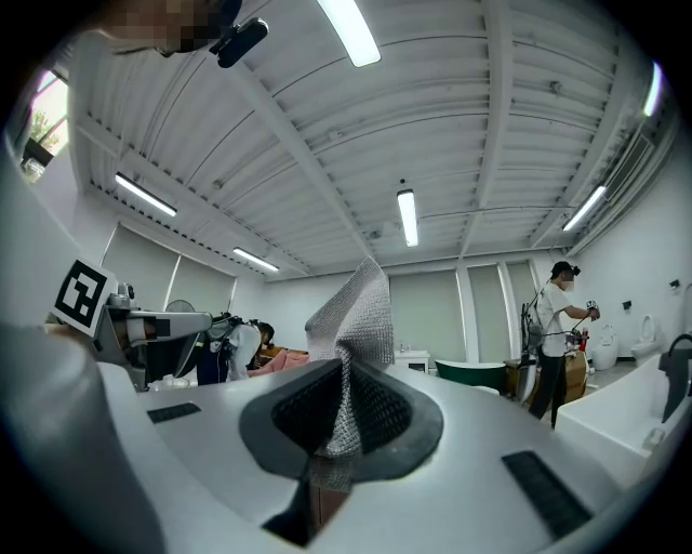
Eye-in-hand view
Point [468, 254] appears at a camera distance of 2.96 metres.
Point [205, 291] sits 3.48 metres from the camera.
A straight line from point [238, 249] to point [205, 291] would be 2.00 metres long.
